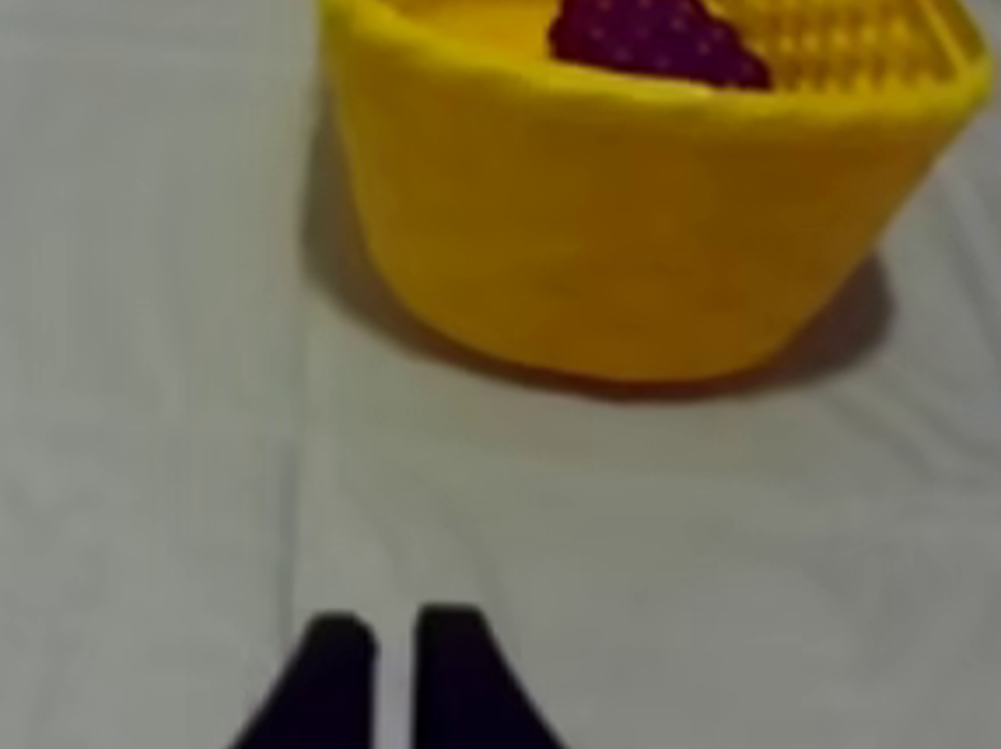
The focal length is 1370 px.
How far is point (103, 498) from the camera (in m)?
0.33
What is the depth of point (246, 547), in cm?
32.4
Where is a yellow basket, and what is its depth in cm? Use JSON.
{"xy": [617, 222], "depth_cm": 32.4}
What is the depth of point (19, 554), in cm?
31.2
